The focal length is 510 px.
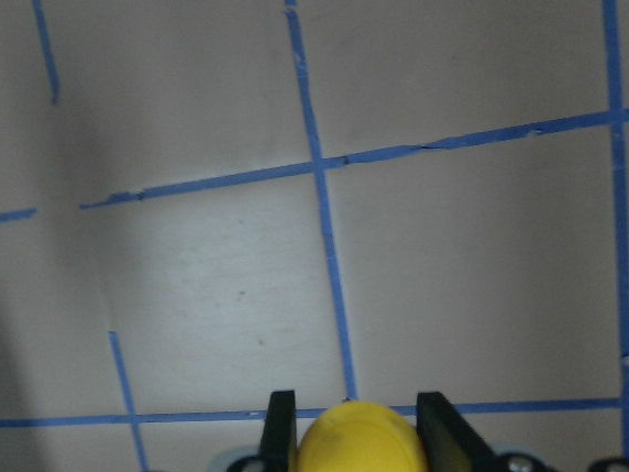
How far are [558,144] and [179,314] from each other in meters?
0.38

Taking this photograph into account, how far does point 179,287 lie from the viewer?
0.51 m

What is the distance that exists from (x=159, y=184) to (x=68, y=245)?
0.13 m

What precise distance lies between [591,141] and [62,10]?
482mm

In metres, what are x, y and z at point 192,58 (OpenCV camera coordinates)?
(-0.109, -0.159, 0.462)

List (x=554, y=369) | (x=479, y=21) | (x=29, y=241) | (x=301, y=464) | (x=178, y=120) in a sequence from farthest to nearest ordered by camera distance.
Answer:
1. (x=29, y=241)
2. (x=178, y=120)
3. (x=554, y=369)
4. (x=479, y=21)
5. (x=301, y=464)

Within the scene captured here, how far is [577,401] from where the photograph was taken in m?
0.44

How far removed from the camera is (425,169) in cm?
43.2

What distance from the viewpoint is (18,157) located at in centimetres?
52.7

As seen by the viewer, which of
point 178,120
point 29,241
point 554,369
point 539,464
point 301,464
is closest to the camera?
point 539,464

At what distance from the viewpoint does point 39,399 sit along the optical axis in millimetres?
585

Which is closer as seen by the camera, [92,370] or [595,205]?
[595,205]

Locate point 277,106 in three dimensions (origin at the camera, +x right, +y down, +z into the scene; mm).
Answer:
(-32, -114, 452)

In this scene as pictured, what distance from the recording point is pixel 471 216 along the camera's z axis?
430 millimetres

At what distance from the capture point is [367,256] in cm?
45.9

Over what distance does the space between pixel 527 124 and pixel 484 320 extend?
0.554 ft

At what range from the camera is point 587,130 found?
1.299 ft

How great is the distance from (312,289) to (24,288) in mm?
323

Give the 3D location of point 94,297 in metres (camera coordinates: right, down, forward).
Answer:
(-0.231, 0.065, 0.539)

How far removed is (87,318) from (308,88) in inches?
13.21

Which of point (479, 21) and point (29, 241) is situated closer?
point (479, 21)

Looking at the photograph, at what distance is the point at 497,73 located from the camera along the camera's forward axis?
15.89 inches

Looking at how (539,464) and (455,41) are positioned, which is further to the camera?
(455,41)
